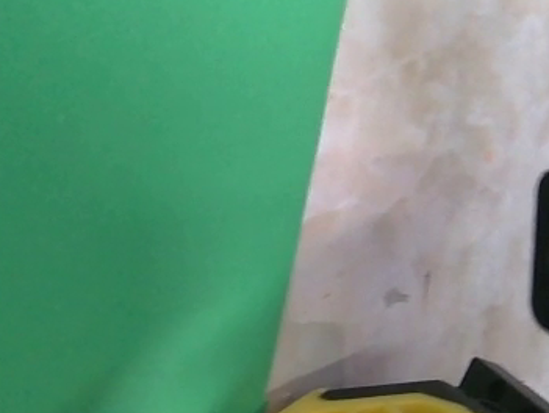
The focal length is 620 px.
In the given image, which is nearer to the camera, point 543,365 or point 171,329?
point 171,329

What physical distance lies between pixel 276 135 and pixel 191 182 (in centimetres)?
2.7

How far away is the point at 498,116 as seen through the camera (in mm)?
235

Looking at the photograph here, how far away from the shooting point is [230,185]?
0.412ft

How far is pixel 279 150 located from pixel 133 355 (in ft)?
0.182

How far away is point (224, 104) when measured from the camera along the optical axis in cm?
12.2

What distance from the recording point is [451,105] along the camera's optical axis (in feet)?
0.681

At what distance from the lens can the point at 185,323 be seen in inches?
4.63

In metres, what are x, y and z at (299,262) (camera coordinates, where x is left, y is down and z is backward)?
(-0.006, 0.014, -0.155)

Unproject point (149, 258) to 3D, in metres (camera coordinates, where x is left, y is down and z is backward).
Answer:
(0.023, 0.009, -0.109)

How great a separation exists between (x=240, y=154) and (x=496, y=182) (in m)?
0.145

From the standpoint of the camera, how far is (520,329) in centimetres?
27.7

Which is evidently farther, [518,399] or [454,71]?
[454,71]

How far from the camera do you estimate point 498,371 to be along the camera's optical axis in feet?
0.512

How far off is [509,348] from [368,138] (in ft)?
0.484

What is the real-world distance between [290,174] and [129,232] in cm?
4.8

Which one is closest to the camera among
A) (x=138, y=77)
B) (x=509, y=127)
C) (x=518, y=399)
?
(x=138, y=77)

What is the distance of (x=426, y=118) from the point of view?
0.196 metres

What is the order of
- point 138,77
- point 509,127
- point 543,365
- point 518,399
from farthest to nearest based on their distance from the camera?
point 543,365 > point 509,127 > point 518,399 > point 138,77

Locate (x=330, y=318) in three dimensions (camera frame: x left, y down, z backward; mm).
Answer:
(-15, 31, -168)

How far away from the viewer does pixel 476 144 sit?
224 millimetres

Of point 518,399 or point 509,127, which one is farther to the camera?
point 509,127

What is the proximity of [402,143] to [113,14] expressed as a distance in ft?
0.356
